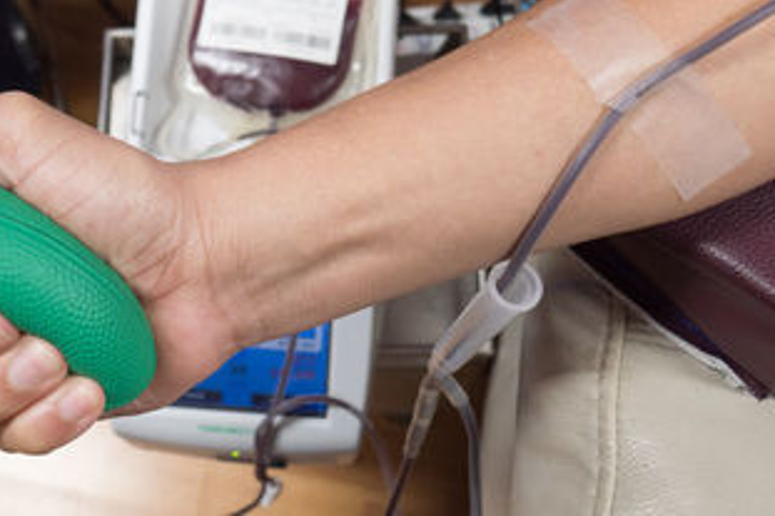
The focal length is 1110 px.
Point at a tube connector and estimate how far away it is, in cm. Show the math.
Pixel: (484, 317)
Opposite edges: (429, 370), (534, 270)
Size in pixels = √((534 - 429)² + (370 - 270)²) = 145 px
Real size ≈ 5.4 cm
Distance = focal length × real size / size in pixels = 1110 × 5.4 / 145 = 41.3 cm
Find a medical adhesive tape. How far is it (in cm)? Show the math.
Pixel: (666, 108)
Opposite edges: (561, 1), (726, 173)
Size in pixels = √((726 - 561)² + (173 - 1)²) = 238 px
Real size ≈ 8.6 cm
Distance = focal length × real size / size in pixels = 1110 × 8.6 / 238 = 40.1 cm
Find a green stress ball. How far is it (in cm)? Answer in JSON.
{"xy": [21, 275], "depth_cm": 35.7}
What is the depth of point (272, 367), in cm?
56.3
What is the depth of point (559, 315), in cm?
49.5
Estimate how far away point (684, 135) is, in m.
0.404
